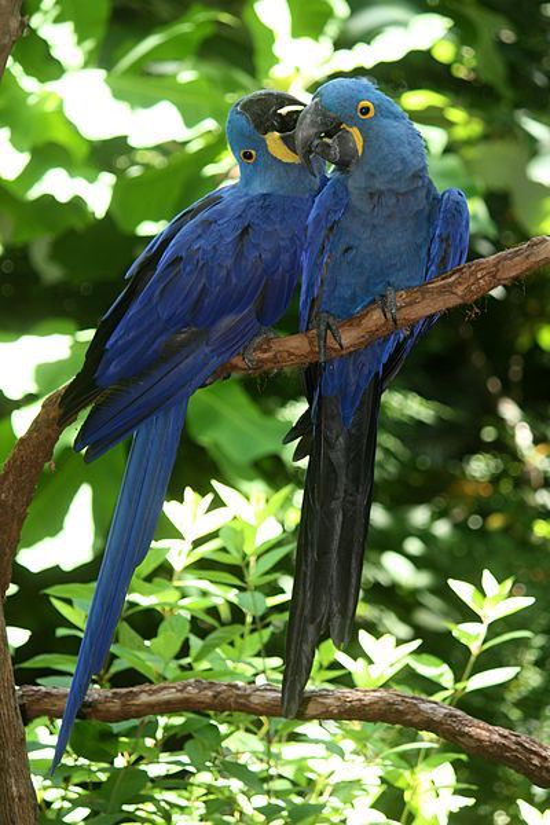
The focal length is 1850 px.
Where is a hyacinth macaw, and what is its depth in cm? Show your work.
Position in the image: (186, 338)
Edge pixels: (54, 762), (285, 96)
Size in the image = sqrt((285 - 54)**2 + (762 - 96)**2) = 705 px
Physical size ~ 86.0 cm
Distance = focal length * physical size / size in the image = 1850 * 86.0 / 705 = 225.7 cm
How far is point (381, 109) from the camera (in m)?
2.369
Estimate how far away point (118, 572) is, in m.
2.139
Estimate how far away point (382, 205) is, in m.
2.371
